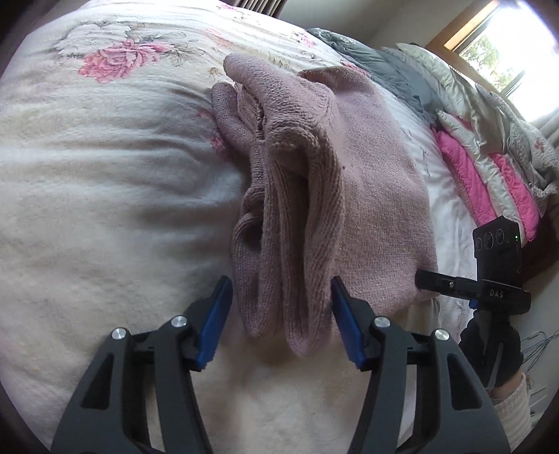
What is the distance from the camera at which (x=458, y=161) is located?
62.1 cm

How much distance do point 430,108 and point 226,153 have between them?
1.000 meters

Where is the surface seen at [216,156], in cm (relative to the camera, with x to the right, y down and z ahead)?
(-4.4, -5.0, 13.5)

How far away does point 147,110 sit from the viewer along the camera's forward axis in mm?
108

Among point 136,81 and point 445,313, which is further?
point 445,313

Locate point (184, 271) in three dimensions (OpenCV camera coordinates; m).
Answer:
(-0.043, 0.018, 0.086)

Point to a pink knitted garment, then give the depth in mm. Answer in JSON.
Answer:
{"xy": [314, 182], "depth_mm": 104}

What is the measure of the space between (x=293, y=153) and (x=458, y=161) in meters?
0.922

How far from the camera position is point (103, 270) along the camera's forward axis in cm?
6.3

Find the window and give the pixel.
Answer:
(503, 56)

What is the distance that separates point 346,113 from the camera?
17.9 centimetres

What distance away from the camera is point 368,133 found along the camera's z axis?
7.06 inches

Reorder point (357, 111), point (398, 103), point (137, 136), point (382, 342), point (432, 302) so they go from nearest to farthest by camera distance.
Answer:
point (382, 342), point (137, 136), point (357, 111), point (432, 302), point (398, 103)

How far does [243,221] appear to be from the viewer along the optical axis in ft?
0.427

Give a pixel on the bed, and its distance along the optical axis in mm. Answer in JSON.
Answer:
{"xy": [105, 182], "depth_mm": 76}

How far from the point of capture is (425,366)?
0.053m

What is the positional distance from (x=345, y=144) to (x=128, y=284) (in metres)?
0.169

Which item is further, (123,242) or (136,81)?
(136,81)

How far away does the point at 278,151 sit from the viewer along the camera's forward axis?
0.101 meters

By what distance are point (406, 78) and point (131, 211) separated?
1.202 metres
